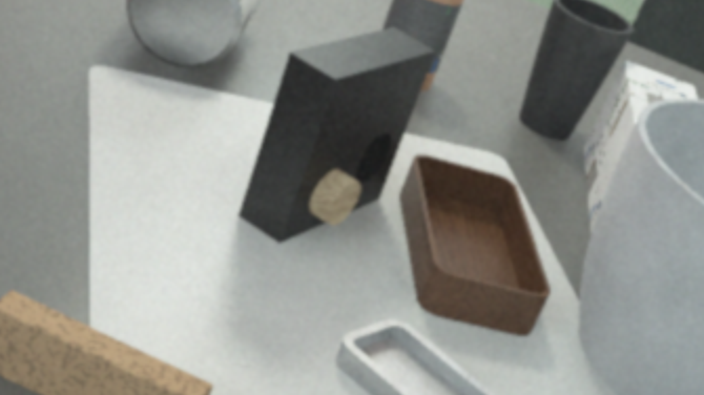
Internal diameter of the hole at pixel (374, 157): 32 mm
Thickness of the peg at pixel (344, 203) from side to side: 28 mm
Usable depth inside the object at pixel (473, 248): 24 mm
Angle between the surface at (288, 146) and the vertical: 0°
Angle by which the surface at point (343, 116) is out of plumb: 0°
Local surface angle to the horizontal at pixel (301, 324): 0°
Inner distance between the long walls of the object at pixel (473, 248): 63 mm
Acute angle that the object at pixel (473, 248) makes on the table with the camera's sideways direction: 87°
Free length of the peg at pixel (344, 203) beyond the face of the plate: 13 mm
